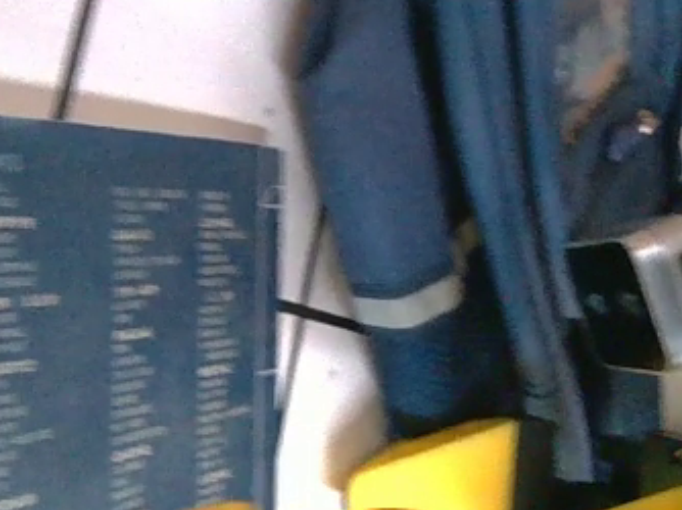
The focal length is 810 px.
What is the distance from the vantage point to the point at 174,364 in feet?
0.679

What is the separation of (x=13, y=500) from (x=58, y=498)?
0.011 m

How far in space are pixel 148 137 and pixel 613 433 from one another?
0.191 meters

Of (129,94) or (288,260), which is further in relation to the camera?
(288,260)

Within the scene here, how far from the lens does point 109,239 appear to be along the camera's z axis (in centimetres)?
18.9

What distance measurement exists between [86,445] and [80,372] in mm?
18

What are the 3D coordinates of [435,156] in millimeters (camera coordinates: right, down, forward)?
(29, -31, 255)

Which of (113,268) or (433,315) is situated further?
(433,315)

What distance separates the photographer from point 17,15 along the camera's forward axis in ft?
0.589

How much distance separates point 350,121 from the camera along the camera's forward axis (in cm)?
23.9

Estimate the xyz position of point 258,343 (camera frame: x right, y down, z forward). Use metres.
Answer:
(-0.024, 0.025, 0.232)

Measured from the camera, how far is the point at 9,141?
0.556 feet

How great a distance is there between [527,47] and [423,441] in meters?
0.135

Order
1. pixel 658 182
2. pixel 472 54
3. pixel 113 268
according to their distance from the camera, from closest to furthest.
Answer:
1. pixel 113 268
2. pixel 472 54
3. pixel 658 182

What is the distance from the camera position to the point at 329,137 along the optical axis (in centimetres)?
24.0

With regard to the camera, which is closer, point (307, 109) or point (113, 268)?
point (113, 268)

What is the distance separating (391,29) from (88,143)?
0.322 feet

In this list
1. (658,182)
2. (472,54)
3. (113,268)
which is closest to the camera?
(113,268)

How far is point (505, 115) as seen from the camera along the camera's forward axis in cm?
25.4

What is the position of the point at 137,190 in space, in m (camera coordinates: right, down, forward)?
(-0.050, -0.016, 0.196)

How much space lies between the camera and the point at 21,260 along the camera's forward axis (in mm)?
172

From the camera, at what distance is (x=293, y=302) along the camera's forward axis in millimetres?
257

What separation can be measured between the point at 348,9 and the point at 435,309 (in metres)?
0.097
